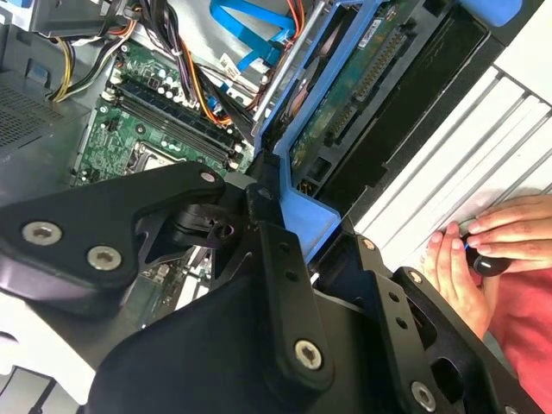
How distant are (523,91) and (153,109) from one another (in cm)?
41.1

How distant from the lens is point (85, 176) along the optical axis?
0.415 meters

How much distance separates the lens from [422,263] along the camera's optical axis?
48.2 cm

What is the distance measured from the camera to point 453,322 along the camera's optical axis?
0.104 meters

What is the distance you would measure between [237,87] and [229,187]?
0.227 m

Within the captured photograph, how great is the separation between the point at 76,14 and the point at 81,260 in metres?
0.260

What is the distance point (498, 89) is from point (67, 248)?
44.4cm

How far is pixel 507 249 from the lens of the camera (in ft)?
1.318

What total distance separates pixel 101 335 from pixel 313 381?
0.137ft

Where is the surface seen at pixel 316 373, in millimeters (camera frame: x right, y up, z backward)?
(8, -31, -62)

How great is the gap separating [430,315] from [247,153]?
0.313 meters

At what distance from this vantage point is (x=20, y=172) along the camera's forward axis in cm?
30.2

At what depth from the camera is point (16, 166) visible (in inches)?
11.49

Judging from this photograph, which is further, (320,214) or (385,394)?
(320,214)

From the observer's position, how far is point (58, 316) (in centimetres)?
6.5

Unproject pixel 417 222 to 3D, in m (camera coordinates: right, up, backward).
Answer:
(0.194, -0.024, -0.461)

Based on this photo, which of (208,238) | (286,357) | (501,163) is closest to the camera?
(286,357)

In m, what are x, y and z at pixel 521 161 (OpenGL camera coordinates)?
(0.303, 0.052, -0.415)

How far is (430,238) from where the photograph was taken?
46.8cm

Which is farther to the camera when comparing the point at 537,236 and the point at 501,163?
the point at 501,163

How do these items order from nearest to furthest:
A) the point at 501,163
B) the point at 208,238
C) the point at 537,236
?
the point at 208,238 → the point at 537,236 → the point at 501,163

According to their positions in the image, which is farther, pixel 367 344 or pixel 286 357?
pixel 367 344

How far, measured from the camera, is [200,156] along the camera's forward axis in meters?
0.402
